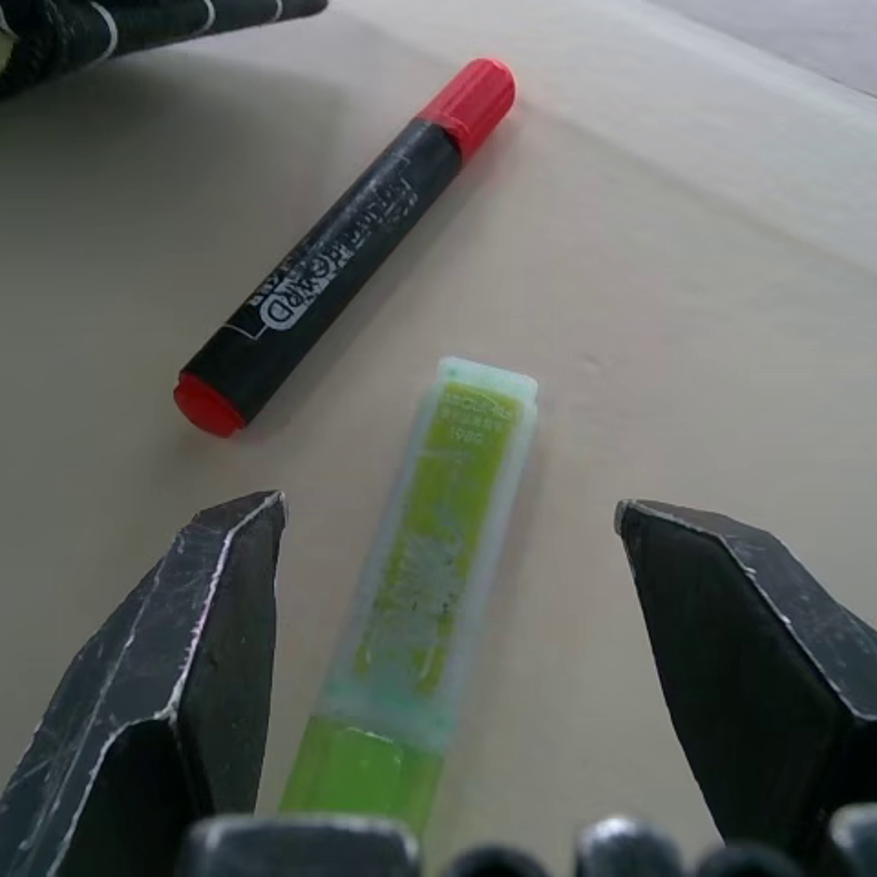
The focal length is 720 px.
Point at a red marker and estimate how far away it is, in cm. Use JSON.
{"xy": [238, 369], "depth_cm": 14.9}
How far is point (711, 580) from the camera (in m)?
0.077
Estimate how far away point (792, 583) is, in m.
0.069
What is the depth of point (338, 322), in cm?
16.5
